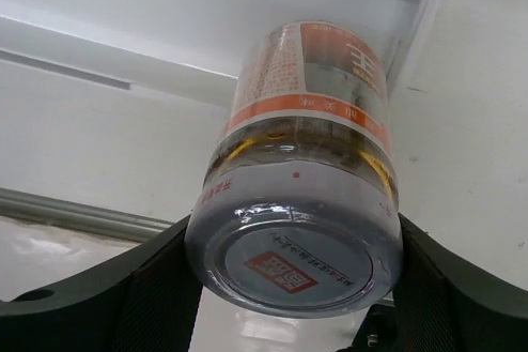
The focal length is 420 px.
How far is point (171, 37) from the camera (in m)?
0.25
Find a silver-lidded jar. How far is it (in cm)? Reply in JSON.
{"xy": [293, 235], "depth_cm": 10.4}
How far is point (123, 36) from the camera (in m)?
0.25
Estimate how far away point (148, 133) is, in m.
0.29
